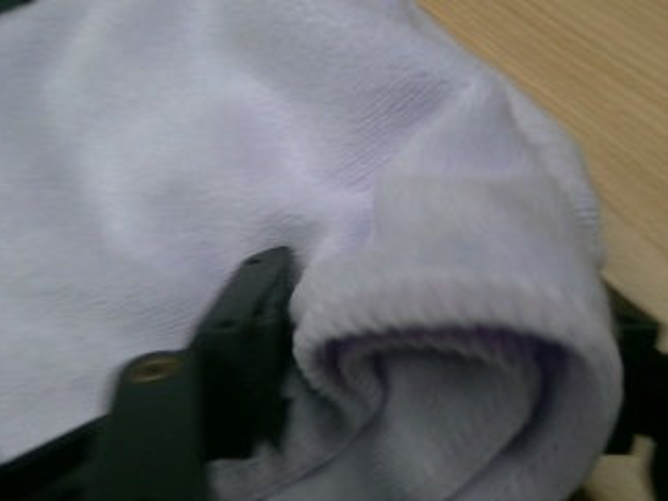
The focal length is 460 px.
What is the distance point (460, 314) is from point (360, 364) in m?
0.02

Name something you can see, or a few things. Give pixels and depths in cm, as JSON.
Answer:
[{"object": "bunched ribbed cuff", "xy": [445, 303], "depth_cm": 6.9}]

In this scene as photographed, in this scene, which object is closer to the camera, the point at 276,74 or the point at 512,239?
the point at 512,239

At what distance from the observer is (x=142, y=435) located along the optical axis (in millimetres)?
56

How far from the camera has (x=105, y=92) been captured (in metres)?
0.15

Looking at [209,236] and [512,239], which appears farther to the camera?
[209,236]

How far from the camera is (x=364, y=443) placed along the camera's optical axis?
8.3 centimetres

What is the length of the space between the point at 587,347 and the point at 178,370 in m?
0.06

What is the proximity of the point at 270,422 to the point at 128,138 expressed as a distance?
0.339 feet

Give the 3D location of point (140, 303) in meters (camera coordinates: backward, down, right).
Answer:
(-0.110, 0.013, -0.045)

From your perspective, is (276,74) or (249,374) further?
(276,74)

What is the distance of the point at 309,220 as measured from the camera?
103mm

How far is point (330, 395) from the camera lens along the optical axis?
0.08m

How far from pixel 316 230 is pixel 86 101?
0.10m

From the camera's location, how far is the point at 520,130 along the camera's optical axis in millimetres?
101

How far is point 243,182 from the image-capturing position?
0.381ft

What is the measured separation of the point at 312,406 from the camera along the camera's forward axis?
0.267 feet

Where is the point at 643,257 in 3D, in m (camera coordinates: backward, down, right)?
(-0.109, 0.002, 0.078)
